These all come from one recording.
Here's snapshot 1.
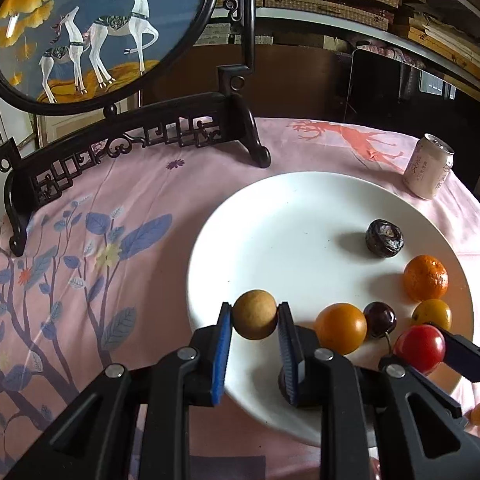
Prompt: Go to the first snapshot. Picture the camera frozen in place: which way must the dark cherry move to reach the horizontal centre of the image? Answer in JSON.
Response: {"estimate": "left"}

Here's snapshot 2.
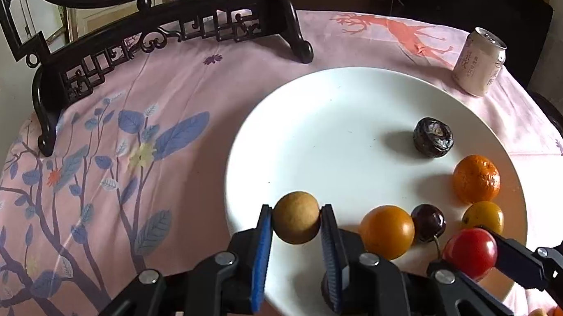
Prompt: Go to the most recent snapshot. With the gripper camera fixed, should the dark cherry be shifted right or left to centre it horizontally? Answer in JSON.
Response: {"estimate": "left"}

